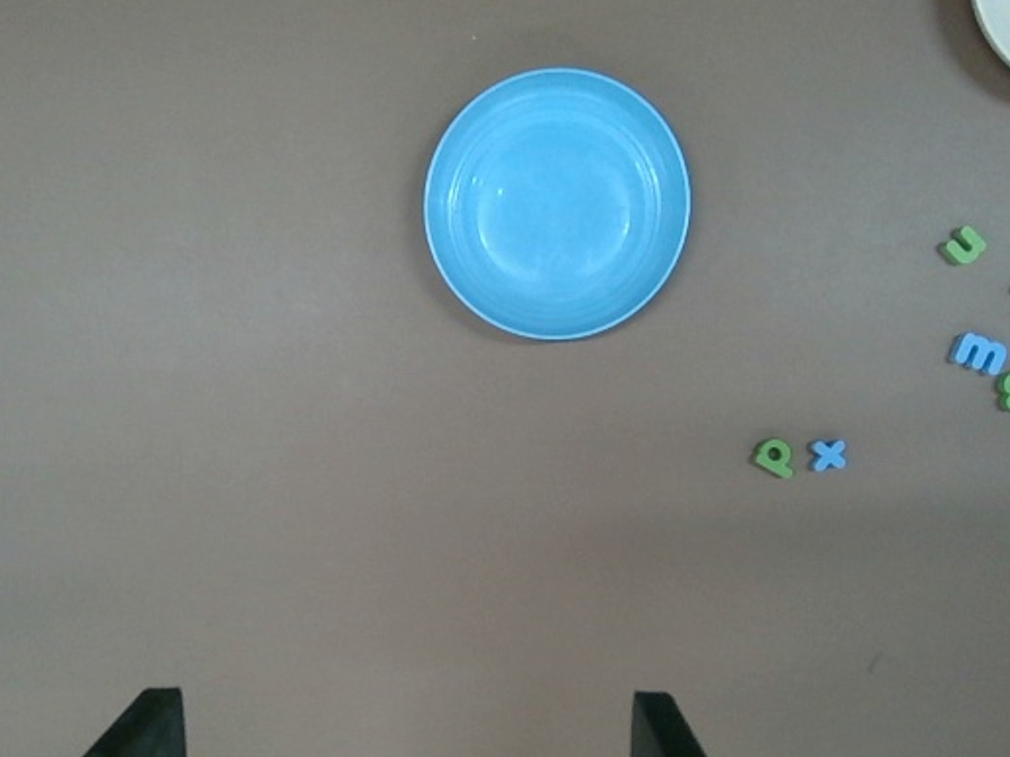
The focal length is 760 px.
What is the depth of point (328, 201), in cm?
60.3
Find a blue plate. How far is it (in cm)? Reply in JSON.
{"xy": [559, 204], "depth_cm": 58.9}
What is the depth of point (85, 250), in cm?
61.6
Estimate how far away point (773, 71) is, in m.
0.575
